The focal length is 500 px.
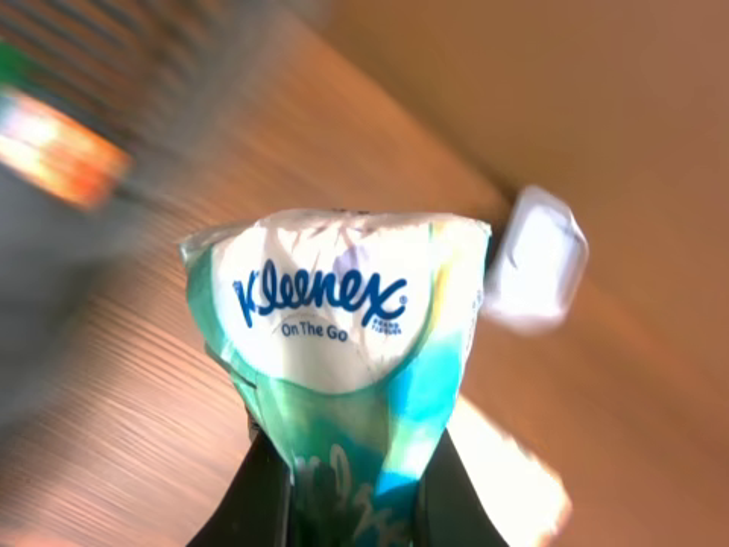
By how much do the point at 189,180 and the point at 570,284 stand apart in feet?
1.41

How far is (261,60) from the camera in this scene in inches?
20.36

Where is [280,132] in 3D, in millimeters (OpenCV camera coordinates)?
(-88, -145, 507)

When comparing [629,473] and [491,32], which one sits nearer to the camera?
[491,32]

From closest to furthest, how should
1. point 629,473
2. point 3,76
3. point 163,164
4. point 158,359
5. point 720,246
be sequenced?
point 3,76, point 158,359, point 163,164, point 720,246, point 629,473

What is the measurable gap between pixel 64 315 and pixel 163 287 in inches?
3.15

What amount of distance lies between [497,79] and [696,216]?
0.28 meters

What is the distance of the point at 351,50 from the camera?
575mm

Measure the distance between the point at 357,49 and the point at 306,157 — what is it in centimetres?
15.7

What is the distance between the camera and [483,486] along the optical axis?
515 millimetres

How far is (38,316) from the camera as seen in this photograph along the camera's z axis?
33.0 cm

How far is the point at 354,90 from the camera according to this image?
57.5 cm

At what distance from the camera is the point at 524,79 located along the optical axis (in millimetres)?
523

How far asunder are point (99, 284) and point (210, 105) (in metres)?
0.20

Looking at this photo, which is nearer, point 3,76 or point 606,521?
point 3,76

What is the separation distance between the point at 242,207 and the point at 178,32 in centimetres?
18.6

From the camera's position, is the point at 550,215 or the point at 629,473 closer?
the point at 550,215

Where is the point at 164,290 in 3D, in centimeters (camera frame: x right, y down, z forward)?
(-17.0, 1.5, 41.0)

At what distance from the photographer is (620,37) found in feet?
1.48

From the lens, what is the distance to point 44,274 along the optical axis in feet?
1.11

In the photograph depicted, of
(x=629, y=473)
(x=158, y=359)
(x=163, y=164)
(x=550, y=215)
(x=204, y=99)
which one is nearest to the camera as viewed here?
(x=158, y=359)

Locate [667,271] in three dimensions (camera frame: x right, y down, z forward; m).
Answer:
(0.399, -0.003, 0.673)

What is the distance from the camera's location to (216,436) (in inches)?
15.91
